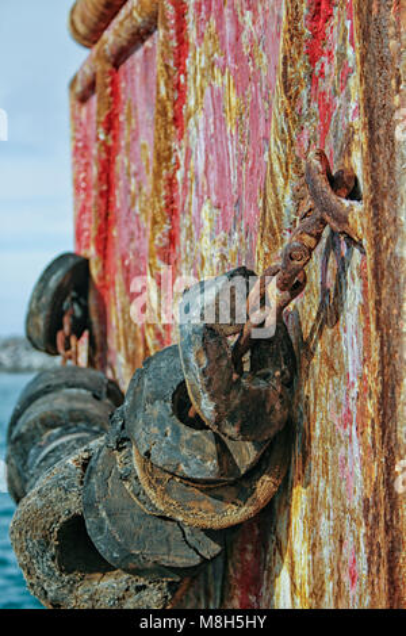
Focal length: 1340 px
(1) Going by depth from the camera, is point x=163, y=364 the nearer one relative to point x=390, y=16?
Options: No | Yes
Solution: No
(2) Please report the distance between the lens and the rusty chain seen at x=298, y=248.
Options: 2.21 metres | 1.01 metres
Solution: 2.21 metres
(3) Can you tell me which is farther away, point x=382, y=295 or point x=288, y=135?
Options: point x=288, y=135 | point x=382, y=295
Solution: point x=288, y=135
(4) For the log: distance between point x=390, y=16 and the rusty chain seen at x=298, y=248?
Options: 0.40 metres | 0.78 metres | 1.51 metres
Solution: 0.40 metres
